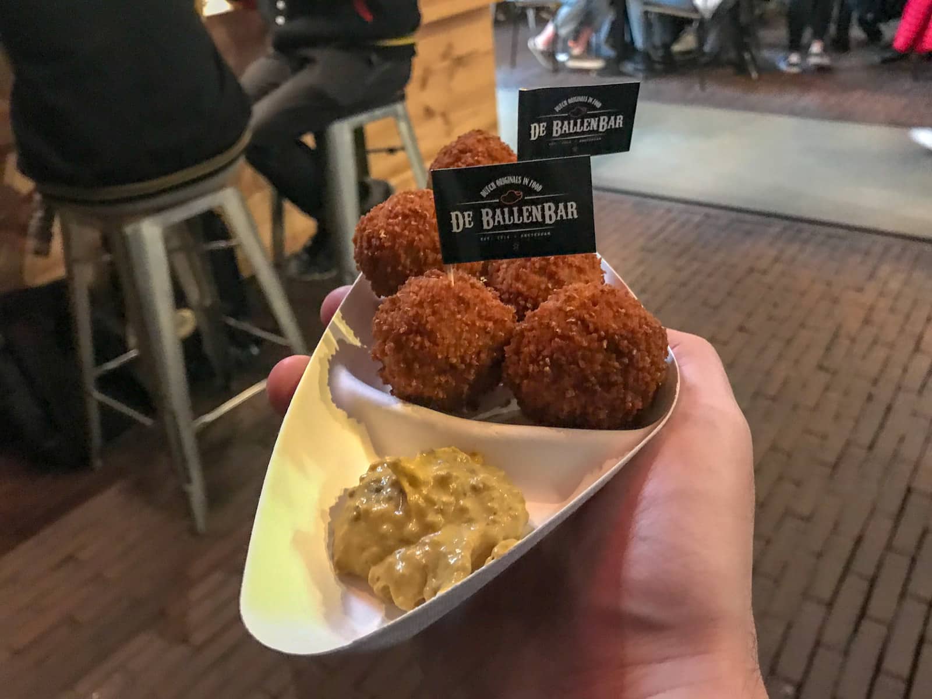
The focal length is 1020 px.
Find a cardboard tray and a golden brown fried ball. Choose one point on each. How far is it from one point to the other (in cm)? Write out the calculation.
Cardboard tray: at (374, 433), depth: about 25.6 cm
Golden brown fried ball: at (586, 358), depth: about 23.8 cm
Offset across the image: about 5.5 cm
Depth offset = 25.6 - 23.8 = 1.8 cm
Distance = sqrt(offset across the image^2 + depth offset^2) = sqrt(5.5^2 + 1.8^2) = 5.8 cm
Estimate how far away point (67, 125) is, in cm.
32.6
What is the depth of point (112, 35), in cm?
31.9
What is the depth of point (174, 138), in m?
0.338
